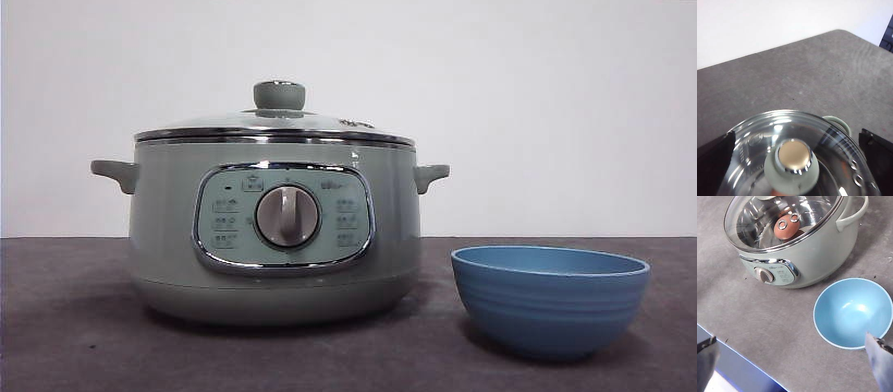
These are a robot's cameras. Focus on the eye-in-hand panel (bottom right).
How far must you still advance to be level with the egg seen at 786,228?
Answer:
about 34.2cm
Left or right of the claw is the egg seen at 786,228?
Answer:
left
